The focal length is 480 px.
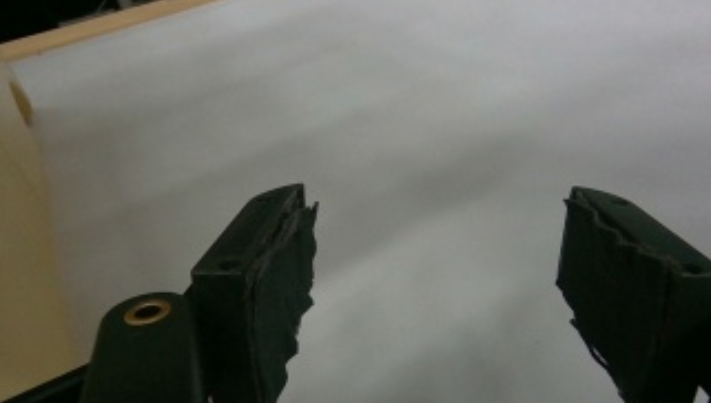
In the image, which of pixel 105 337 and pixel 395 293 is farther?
pixel 395 293

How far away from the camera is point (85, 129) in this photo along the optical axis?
12.12 inches

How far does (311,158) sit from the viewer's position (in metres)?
0.27

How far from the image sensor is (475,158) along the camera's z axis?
252mm

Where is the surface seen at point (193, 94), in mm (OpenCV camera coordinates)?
(-105, -70, 325)

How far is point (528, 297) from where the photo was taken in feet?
0.62

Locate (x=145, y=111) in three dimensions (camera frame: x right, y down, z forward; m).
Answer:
(-0.133, -0.057, 0.316)

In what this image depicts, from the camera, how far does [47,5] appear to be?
4.756 feet

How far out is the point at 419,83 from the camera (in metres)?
0.31

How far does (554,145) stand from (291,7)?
0.857 ft

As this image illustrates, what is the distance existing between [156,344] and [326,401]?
0.384 ft

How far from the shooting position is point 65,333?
200mm

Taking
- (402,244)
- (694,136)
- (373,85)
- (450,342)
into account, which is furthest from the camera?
(373,85)

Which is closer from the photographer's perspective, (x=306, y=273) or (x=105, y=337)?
(x=105, y=337)

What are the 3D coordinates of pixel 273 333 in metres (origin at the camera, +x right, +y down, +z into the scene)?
(-0.014, 0.022, 0.083)

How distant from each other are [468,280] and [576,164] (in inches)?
3.71

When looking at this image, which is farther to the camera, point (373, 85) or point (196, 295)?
point (373, 85)

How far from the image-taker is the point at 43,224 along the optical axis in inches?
9.41

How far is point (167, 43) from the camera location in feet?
1.26

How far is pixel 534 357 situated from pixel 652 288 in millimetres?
113

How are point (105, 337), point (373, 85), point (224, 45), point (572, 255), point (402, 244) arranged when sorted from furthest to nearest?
point (224, 45) → point (373, 85) → point (402, 244) → point (572, 255) → point (105, 337)
